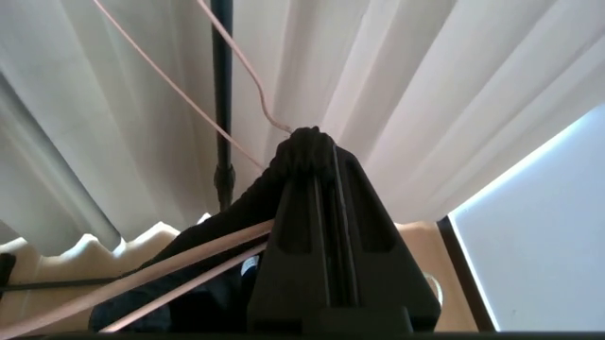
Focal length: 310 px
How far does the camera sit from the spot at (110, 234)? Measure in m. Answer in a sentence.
From the lens, the spot at (110, 234) is about 1.092 m away.

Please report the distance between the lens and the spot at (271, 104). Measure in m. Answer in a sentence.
Looking through the camera, the spot at (271, 104) is about 0.721 m away.

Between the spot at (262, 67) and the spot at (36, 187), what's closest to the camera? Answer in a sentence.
Of the spot at (36, 187) and the spot at (262, 67), the one nearer the lens is the spot at (262, 67).

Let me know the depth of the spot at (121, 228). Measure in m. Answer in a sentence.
The spot at (121, 228) appears at a camera distance of 1.089 m.

